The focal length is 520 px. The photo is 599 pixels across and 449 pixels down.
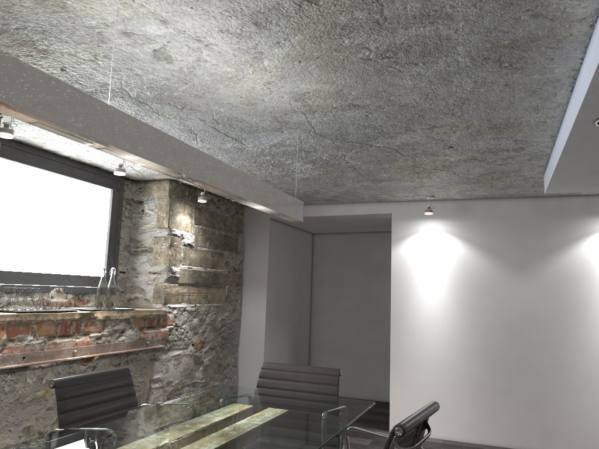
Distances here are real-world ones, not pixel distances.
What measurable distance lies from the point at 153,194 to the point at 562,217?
3.51 metres

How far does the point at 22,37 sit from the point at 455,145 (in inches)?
91.0

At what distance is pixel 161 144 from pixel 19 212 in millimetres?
2222

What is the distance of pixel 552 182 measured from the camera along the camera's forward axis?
339cm

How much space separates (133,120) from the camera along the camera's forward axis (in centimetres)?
155

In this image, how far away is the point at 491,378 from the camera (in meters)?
4.50

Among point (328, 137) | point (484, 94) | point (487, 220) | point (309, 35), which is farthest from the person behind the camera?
point (487, 220)

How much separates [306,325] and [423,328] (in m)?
2.02

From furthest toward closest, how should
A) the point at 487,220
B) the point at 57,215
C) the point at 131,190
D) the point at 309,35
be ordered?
the point at 487,220 > the point at 131,190 > the point at 57,215 > the point at 309,35

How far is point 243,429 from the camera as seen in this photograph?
1.99m

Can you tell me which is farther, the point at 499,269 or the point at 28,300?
the point at 499,269

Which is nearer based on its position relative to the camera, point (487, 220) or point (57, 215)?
point (57, 215)

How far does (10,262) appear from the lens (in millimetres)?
3331

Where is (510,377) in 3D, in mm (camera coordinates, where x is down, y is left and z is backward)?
(1318, -1810, -4453)

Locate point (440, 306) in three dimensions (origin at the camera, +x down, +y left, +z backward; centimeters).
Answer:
(75, -129, -474)

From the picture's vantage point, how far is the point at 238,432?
1.94 m

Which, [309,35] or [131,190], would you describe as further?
[131,190]

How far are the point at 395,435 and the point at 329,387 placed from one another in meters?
1.18

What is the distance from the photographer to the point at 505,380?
446 cm

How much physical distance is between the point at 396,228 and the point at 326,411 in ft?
9.44

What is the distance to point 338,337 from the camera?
6.43 metres

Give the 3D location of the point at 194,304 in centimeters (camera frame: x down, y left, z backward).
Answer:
(71, 93, -462)

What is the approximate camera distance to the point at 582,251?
14.4 ft
